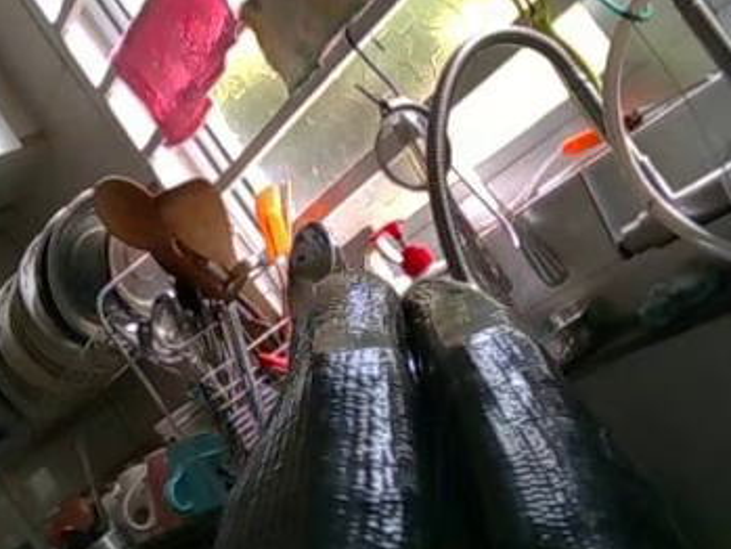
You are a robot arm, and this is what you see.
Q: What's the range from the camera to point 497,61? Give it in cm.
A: The camera is 71.1 cm from point 497,61.
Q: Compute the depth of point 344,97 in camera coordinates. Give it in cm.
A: Estimated at 84.3 cm.
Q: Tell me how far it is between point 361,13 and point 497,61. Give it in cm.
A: 14.7 cm
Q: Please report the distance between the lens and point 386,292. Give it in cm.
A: About 8.7 cm.
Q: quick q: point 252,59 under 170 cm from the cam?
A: yes
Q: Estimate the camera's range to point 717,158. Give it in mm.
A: About 605 mm.
